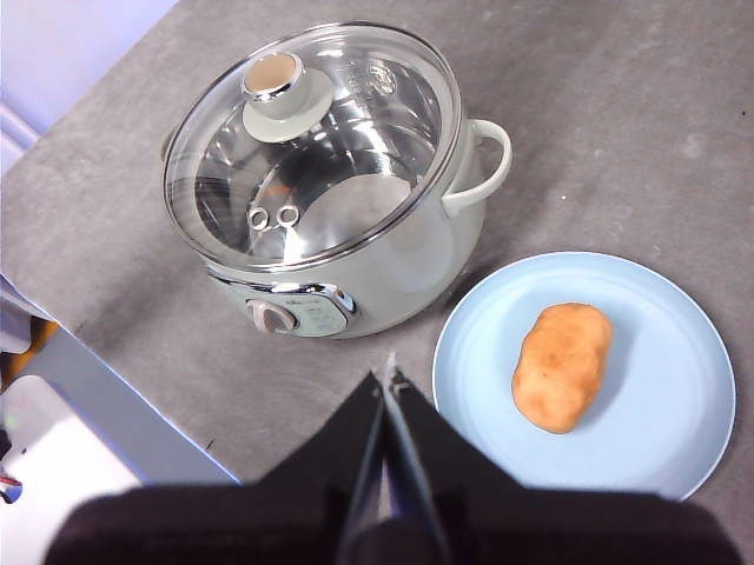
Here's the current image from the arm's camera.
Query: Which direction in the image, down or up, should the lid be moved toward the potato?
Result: down
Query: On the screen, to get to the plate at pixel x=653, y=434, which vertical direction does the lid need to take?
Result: down
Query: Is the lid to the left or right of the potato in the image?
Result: left
